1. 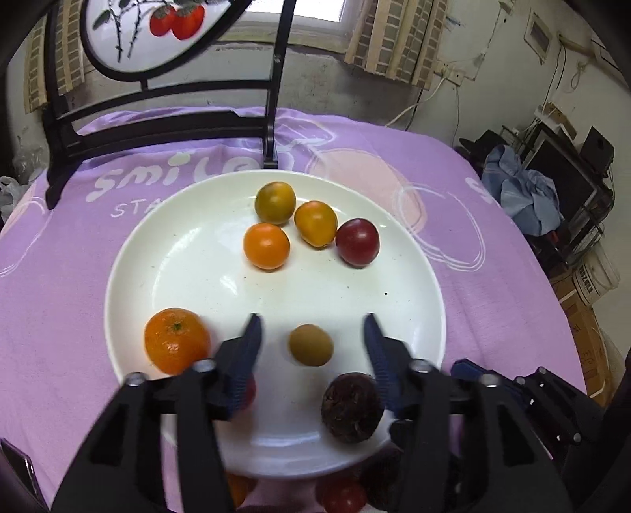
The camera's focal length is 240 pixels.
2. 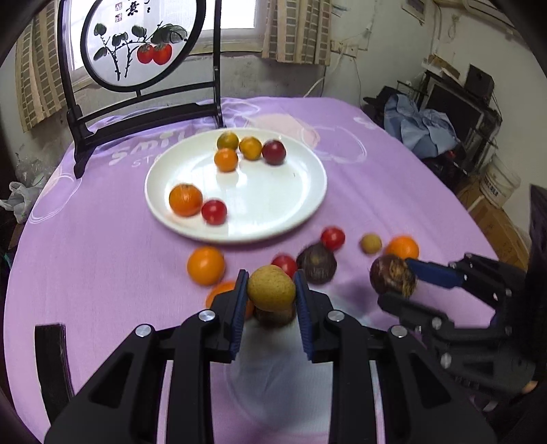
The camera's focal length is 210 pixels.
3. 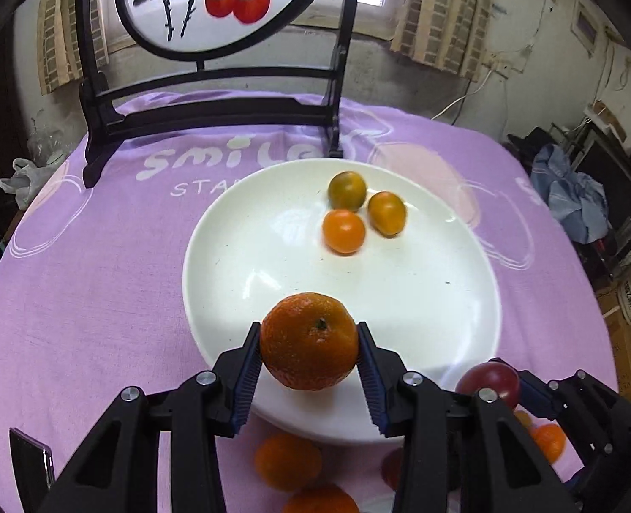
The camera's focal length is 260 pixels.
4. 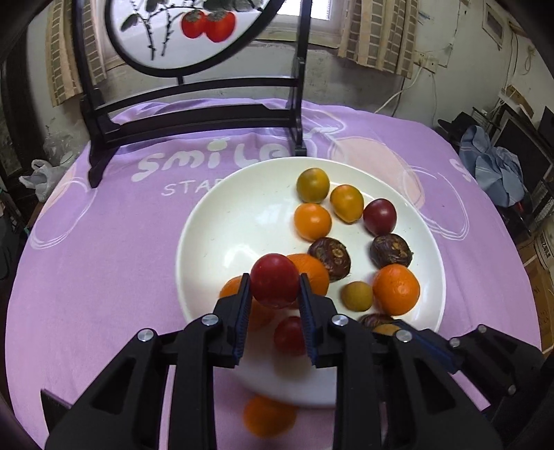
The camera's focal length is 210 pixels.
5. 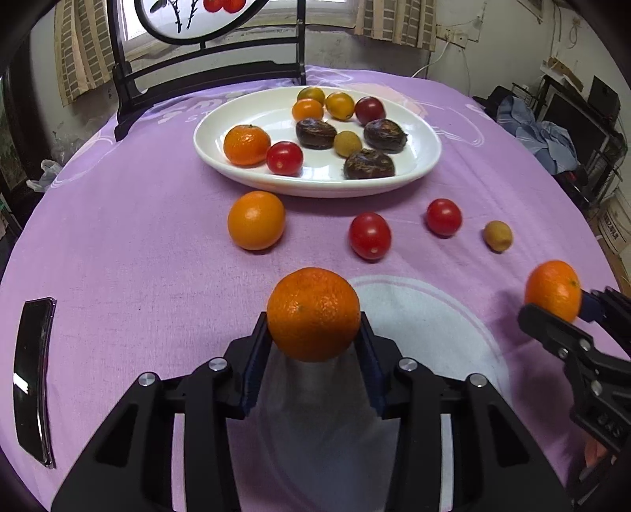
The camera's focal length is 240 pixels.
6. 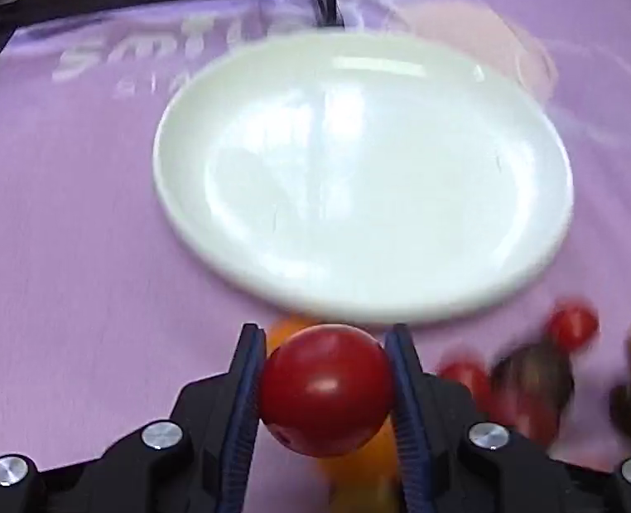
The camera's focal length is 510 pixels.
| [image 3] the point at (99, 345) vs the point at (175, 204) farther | point at (175, 204) |
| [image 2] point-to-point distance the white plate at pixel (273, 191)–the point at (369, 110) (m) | 1.25 |
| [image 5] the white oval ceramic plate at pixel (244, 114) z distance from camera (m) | 0.26 |
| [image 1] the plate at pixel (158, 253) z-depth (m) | 0.17 |
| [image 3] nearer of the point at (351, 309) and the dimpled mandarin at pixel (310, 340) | dimpled mandarin at pixel (310, 340) |
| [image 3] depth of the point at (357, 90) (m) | 0.83 |
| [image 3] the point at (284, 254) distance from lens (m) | 0.22 |
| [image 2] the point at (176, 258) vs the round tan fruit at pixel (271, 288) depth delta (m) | 0.12 |
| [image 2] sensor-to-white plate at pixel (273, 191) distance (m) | 0.30 |
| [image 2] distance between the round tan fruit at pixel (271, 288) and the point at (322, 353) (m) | 0.05 |
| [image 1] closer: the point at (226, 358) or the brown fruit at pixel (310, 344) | point at (226, 358) |
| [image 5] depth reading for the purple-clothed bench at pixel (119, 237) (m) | 0.16 |
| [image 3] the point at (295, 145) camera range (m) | 0.32 |
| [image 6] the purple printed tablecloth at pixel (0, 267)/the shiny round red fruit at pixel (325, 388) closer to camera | shiny round red fruit |
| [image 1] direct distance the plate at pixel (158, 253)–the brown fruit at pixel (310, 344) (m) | 0.14 |
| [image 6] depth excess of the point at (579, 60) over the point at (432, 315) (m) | 0.18 |
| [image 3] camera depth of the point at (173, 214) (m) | 0.23 |
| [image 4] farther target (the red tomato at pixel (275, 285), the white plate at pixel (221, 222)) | white plate |
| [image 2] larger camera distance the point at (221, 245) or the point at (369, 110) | point at (369, 110) |
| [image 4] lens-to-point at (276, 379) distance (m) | 0.12 |
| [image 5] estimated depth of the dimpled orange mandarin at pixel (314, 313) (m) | 0.10 |
